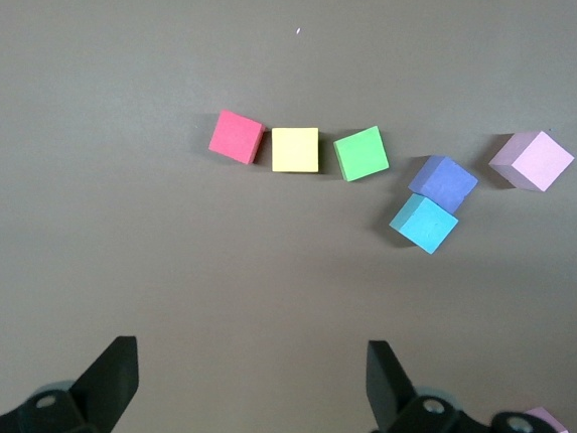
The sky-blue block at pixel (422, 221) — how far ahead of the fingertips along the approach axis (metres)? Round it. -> About 0.39 metres.
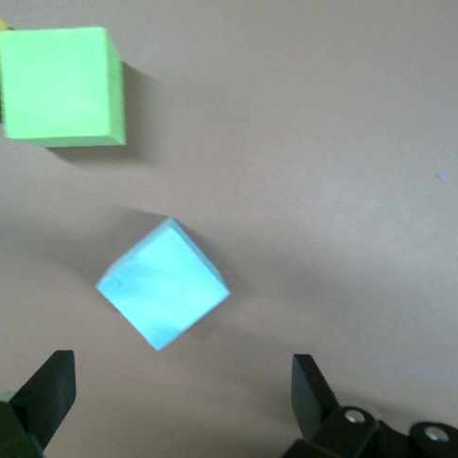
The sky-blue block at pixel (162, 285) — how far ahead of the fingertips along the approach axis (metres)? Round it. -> About 0.07 metres.
